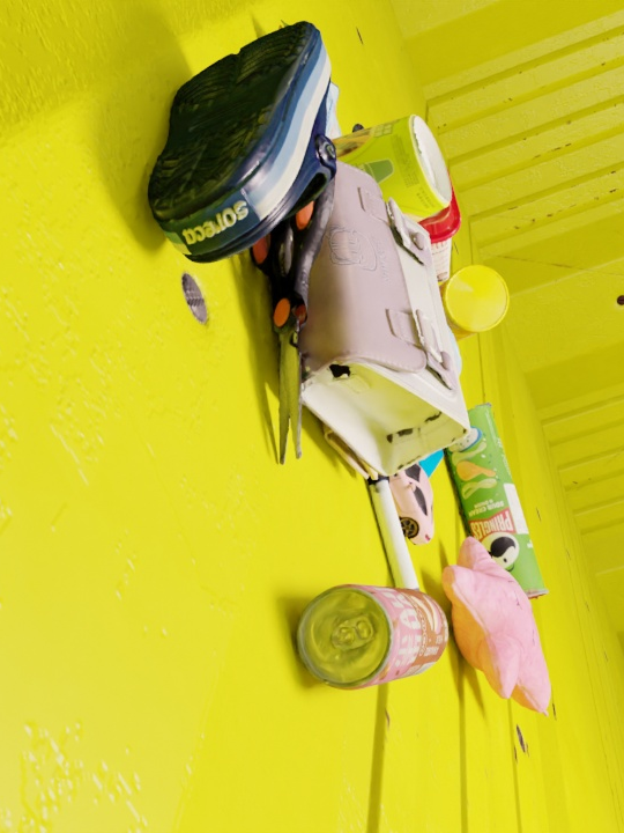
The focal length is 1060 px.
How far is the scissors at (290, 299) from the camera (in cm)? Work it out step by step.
Edge pixels: (321, 135), (278, 462)
Physical span parallel to the image plane ≈ 21.8 cm
Apparent span = √((321 − 278)² + (462 − 135)²) = 330 px
Depth = focal length × physical span / apparent span = 1060 × 21.8 / 330 = 70.0 cm
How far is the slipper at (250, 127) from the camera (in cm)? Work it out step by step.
Edge pixels: (311, 23), (191, 260)
Physical span parallel to the image plane ≈ 16.0 cm
Apparent span = √((311 − 191)² + (260 − 23)²) = 266 px
Depth = focal length × physical span / apparent span = 1060 × 16.0 / 266 = 63.8 cm
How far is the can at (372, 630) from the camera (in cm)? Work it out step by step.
Edge pixels: (296, 636), (448, 636)
Physical span parallel to the image plane ≈ 9.2 cm
Apparent span = 448 − 296 = 152 px
Depth = focal length × physical span / apparent span = 1060 × 9.2 / 152 = 64.2 cm
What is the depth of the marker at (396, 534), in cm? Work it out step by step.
Edge pixels: (376, 480), (407, 589)
Physical span parallel to the image plane ≈ 9.0 cm
Apparent span = √((407 − 376)² + (589 − 480)²) = 113 px
Depth = focal length × physical span / apparent span = 1060 × 9.0 / 113 = 84.4 cm
